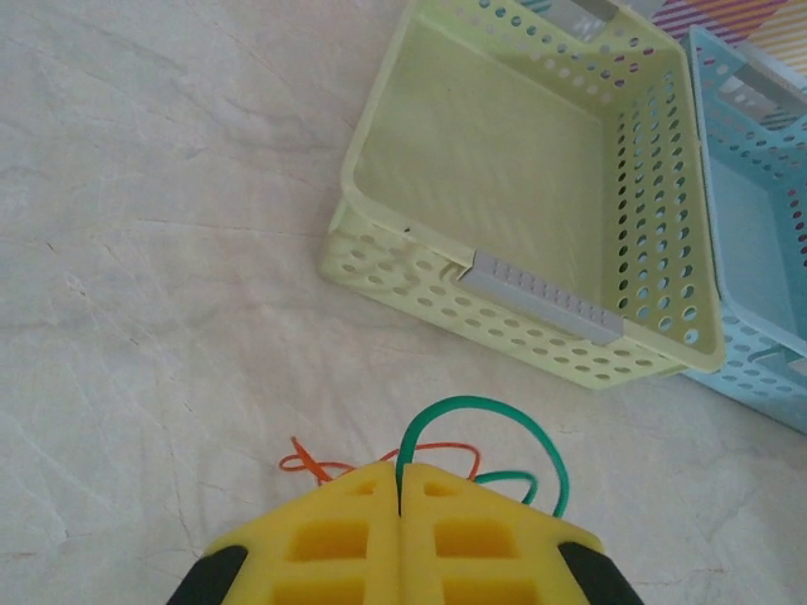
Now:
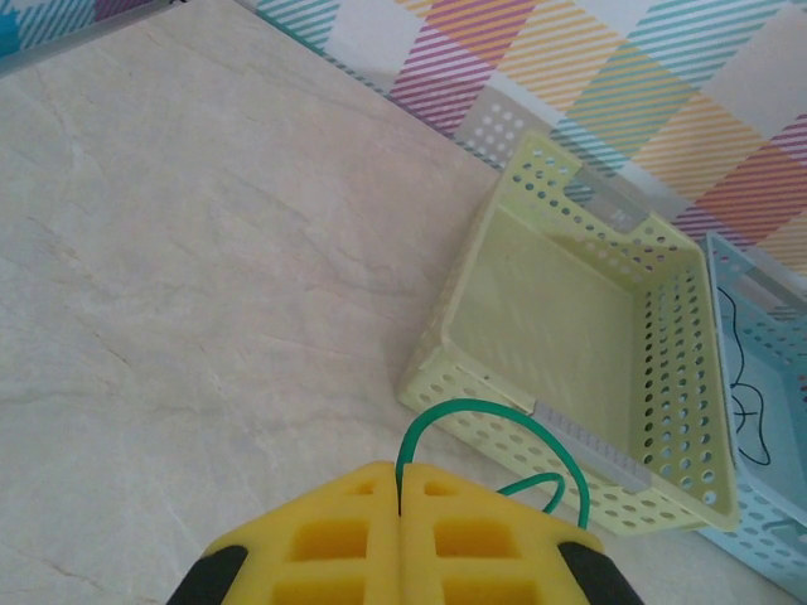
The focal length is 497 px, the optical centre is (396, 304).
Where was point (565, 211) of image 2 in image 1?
[515, 21]
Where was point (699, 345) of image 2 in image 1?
[679, 165]
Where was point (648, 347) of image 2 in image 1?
[621, 177]
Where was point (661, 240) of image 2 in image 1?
[634, 42]
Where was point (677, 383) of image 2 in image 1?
[655, 213]
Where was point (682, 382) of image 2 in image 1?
[661, 211]
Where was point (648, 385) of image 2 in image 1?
[622, 220]
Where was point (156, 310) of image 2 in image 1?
out of view
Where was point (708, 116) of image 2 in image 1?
out of view
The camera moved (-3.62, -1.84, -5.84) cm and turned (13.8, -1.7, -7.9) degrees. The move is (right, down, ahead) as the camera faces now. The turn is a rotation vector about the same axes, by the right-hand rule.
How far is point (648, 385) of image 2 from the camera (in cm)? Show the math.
Match in image 1: (622, 220)
Lens distortion: small
With the camera's turn undone = (622, 220) rotated by (-13.8, 1.7, 7.9) degrees = (640, 373)
Shift in y = 373 - 385 = -12 px
Pixels from centre = 373 - 304 = 69 px
Depth = (focal length * move down - pixels from centre * move ahead) / shift = (497 * (-1.84) - 69 * (-5.84)) / (-12) = (-914.48 - (-402.96)) / (-12) = -511.52 / (-12) = 42.6 cm
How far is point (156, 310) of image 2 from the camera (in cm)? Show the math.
Match in image 1: out of view, so can't triangulate
Depth: about 29.1 cm
